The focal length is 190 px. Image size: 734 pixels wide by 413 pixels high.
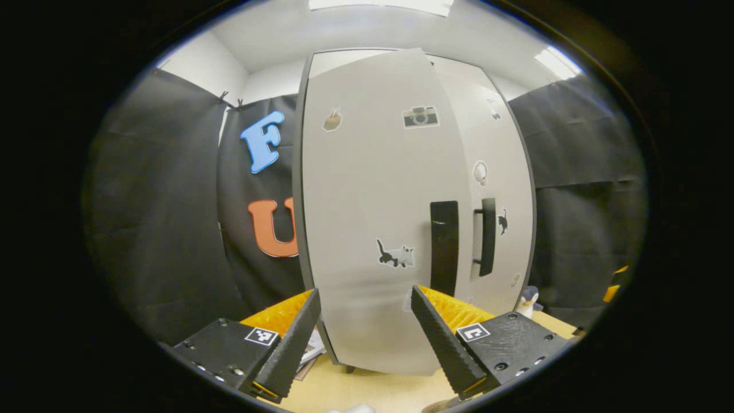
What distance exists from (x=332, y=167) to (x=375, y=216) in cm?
10.8

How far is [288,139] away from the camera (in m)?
0.756

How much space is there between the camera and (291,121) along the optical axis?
74.9 cm

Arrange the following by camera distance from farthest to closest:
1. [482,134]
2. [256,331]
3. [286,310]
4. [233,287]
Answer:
[233,287], [482,134], [286,310], [256,331]

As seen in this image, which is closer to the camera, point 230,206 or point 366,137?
point 366,137

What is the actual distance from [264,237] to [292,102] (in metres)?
0.779

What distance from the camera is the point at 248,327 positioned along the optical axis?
6.3 cm

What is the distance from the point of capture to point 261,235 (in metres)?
0.744

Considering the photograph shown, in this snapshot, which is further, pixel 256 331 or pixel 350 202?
pixel 350 202

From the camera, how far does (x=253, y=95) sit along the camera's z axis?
31.69 inches

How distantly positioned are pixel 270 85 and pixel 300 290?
4.666 ft

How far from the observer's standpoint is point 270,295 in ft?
2.435

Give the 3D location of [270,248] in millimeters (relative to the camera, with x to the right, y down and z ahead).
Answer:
(-446, 208, 752)

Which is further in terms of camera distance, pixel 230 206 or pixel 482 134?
pixel 230 206

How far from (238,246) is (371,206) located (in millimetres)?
775

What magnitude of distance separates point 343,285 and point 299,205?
0.166 m

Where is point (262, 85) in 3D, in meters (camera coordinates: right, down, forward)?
(-0.710, -0.968, 0.823)

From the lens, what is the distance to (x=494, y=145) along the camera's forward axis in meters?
0.243

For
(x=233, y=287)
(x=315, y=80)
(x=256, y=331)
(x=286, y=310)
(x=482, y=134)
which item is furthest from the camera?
(x=233, y=287)

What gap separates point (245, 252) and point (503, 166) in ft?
3.242

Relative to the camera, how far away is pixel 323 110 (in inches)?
10.73

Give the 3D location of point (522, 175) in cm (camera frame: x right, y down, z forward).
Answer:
(31.0, -7.6, 26.1)

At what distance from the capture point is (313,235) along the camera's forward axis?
28.0 cm
